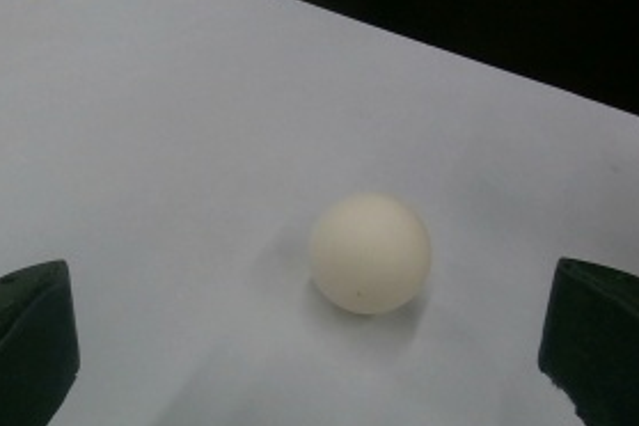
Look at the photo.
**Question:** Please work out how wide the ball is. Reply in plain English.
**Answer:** I'd put it at 38 mm.

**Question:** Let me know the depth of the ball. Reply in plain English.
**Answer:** 153 mm.

